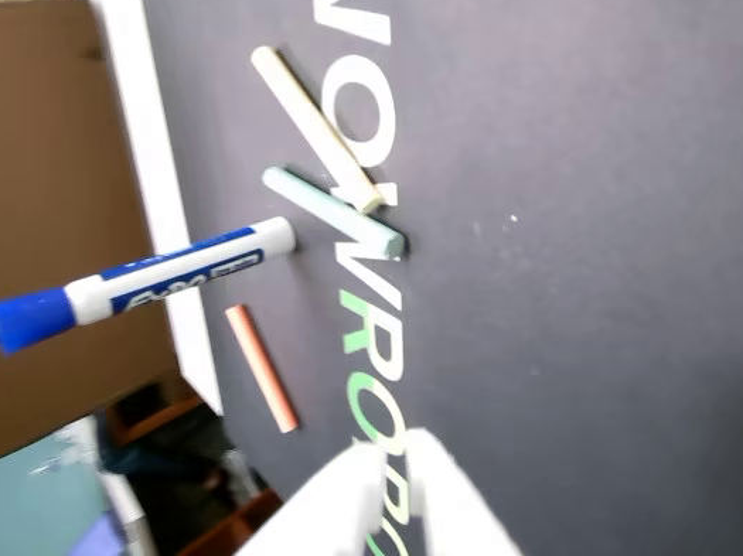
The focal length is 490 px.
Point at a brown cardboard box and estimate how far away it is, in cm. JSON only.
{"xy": [24, 188], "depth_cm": 43.9}
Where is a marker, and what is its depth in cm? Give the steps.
Location: (137, 287)
Opposite edges: (127, 263), (140, 305)
Size in the image = √((140 − 127)² + (305 − 263)²) = 44 px
Real size ≈ 1.7 cm
Distance = focal length × real size / size in the image = 490 × 1.7 / 44 = 18.9 cm
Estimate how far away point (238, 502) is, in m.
1.87
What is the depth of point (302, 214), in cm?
22.3
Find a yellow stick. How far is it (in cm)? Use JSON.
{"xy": [310, 126], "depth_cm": 18.5}
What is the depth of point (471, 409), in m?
0.17
